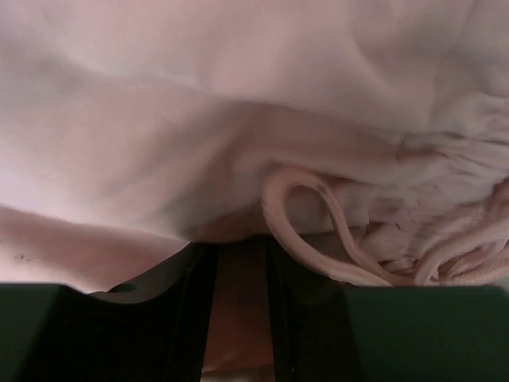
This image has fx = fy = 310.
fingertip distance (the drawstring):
3.9 in
